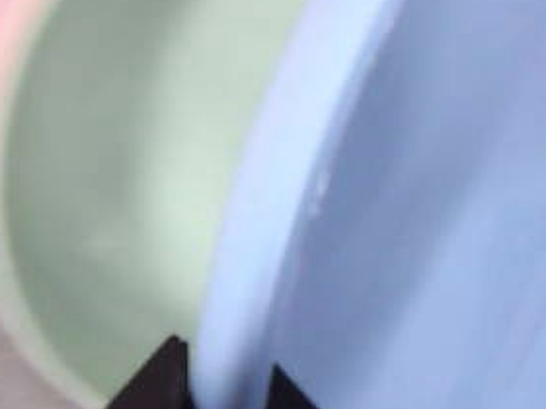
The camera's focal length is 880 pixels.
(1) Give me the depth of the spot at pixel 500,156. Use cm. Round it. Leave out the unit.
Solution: 18
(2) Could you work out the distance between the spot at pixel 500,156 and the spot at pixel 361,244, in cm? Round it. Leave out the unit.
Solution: 4
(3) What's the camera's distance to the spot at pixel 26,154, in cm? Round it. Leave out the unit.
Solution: 25
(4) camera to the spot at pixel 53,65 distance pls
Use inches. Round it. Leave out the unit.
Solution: 10
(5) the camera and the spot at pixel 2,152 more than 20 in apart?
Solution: No
